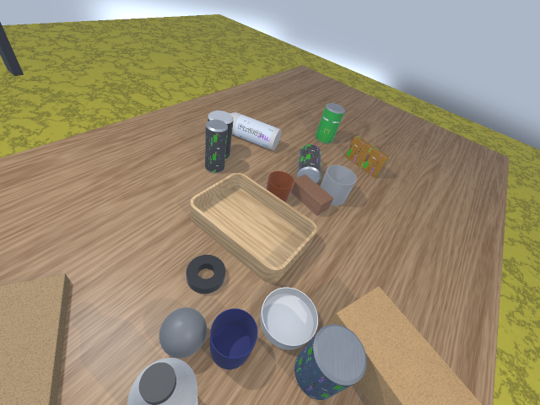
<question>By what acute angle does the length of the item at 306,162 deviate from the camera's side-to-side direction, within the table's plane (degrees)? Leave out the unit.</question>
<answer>82</answer>
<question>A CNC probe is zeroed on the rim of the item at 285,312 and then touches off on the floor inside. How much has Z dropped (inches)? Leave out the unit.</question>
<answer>0.8</answer>
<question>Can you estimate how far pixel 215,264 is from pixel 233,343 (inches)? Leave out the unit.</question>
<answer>5.6</answer>
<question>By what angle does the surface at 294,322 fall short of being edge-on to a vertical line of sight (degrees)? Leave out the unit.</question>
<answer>90</answer>
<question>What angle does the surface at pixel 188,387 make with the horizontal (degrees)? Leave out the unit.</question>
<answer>61</answer>
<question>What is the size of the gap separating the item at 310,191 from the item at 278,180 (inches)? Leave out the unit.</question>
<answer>0.4</answer>
